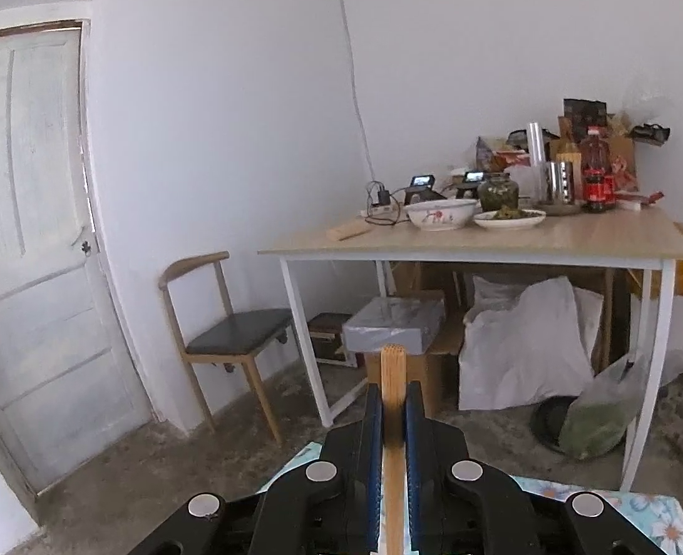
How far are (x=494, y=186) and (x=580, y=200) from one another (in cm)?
28.0

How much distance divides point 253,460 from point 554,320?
3.928 ft

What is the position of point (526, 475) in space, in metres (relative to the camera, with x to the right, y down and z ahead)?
(0.531, 0.586, 0.933)

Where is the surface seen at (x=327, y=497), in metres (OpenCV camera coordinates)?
(-0.004, 0.043, 0.068)

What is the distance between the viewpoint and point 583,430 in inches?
35.15

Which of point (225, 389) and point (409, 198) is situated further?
point (225, 389)

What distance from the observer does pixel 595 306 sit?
1136 millimetres

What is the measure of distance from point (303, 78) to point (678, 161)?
201.7 cm

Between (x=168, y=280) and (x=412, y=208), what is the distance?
956 millimetres

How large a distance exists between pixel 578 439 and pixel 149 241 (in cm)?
171.2

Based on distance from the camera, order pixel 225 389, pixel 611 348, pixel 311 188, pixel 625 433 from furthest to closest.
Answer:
pixel 311 188, pixel 225 389, pixel 611 348, pixel 625 433

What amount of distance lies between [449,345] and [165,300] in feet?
3.42

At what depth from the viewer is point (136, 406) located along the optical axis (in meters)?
1.56

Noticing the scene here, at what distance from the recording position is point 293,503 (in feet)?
0.21

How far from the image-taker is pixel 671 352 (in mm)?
853

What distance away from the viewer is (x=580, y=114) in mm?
1241

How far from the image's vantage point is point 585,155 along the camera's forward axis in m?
0.98

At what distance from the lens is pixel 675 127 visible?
46.42 inches

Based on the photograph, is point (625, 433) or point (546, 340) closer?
point (625, 433)

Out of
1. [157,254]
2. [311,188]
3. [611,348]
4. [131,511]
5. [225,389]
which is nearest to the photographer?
[131,511]

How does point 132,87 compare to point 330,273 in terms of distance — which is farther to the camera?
point 330,273

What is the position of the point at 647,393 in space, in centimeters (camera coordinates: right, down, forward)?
(66.7, 25.1, 62.3)

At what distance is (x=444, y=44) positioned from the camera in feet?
6.02
